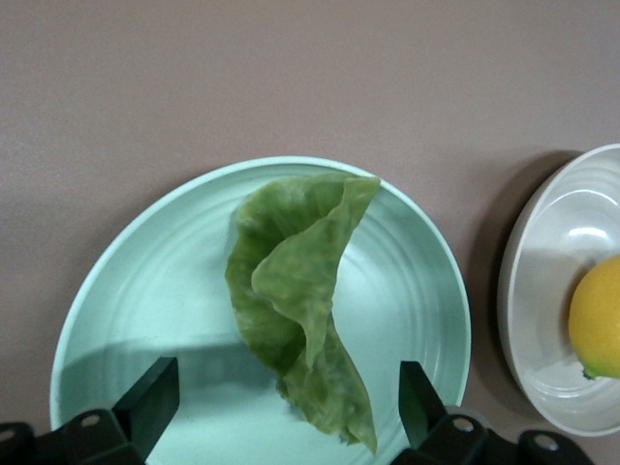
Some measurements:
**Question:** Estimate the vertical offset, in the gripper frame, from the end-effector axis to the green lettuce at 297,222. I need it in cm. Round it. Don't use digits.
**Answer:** Seven centimetres up.

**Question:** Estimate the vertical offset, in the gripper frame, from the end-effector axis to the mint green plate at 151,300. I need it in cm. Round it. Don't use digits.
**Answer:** Three centimetres up.

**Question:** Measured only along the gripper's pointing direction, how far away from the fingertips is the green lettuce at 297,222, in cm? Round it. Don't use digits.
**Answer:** Two centimetres.

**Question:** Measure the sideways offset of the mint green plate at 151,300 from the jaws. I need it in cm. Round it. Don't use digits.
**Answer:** Six centimetres to the left.

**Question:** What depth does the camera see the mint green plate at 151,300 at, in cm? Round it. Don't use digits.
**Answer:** Seventeen centimetres.

